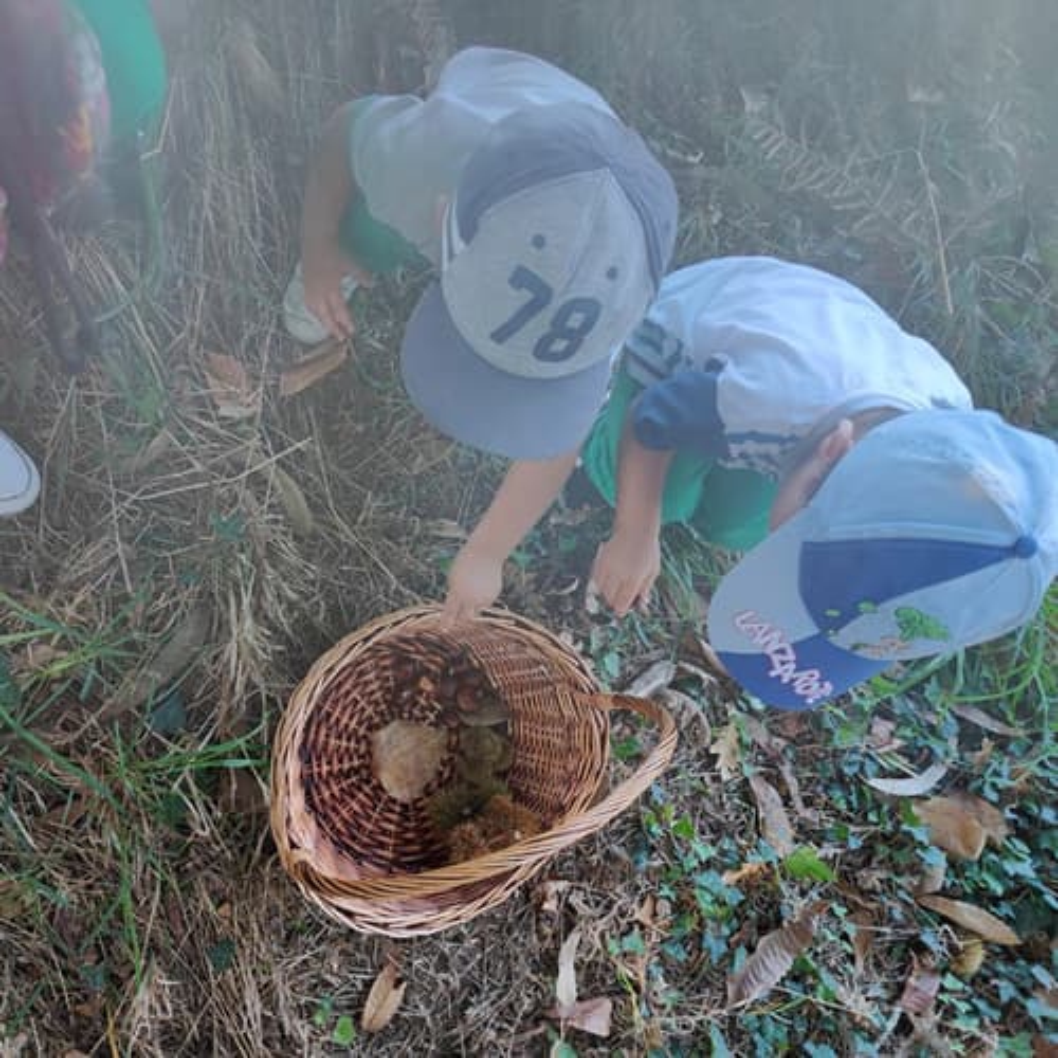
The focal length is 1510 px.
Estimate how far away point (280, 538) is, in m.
1.328
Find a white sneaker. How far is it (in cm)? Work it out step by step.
Pixel: (303, 314)
Endpoints: (295, 339), (348, 276)
Size in the image = sqrt((348 - 295)^2 + (339 - 276)^2) = 82 px
Real size: about 7.2 cm
Depth = focal length * real size / size in the image = 1510 * 7.2 / 82 = 132.6 cm
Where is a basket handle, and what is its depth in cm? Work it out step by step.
Pixel: (546, 838)
Endpoints: (339, 902), (673, 737)
Size in the image = sqrt((673 - 339)^2 + (902 - 737)^2) = 373 px
Real size: about 29.0 cm
Depth = focal length * real size / size in the image = 1510 * 29.0 / 373 = 117.4 cm
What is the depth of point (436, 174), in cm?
107.9
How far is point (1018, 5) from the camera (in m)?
1.508
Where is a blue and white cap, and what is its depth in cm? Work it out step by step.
Pixel: (538, 278)
Endpoints: (479, 447), (606, 113)
Size in the image = sqrt((606 - 479)^2 + (447 - 113)^2) = 357 px
Real size: about 23.7 cm
Depth = focal length * real size / size in the image = 1510 * 23.7 / 357 = 100.2 cm
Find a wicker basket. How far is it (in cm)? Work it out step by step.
Pixel: (398, 836)
Endpoints: (276, 836), (648, 701)
Size in the image = sqrt((648 - 276)^2 + (836 - 701)^2) = 396 px
Real size: about 35.6 cm
Depth = focal length * real size / size in the image = 1510 * 35.6 / 396 = 135.7 cm
